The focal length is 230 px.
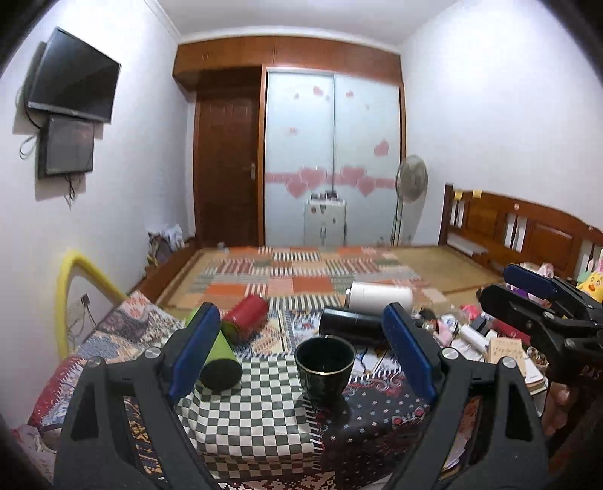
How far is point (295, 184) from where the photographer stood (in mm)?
2291

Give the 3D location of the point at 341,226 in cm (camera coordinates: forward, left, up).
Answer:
(201.9, -34.4, 14.6)

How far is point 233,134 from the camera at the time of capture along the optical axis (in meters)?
2.61

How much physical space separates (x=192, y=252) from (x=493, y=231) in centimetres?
198.6

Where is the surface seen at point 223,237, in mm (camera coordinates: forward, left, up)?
(2953, 1045, 71)

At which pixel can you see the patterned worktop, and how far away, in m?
(260,411), 0.252 m

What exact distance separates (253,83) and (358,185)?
1.80 m

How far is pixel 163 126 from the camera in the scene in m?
1.85

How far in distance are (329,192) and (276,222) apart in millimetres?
633

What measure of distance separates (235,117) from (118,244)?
2093mm

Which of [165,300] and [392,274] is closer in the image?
[165,300]

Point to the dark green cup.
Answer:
(325, 370)

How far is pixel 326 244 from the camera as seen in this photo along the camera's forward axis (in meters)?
2.08

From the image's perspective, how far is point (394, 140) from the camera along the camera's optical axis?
2235mm

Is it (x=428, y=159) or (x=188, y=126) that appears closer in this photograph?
(x=428, y=159)

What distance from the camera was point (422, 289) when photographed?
1.00m

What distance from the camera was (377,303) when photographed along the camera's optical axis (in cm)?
42.5

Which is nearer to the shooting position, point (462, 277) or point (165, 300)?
point (165, 300)

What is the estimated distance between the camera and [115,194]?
1.22 m
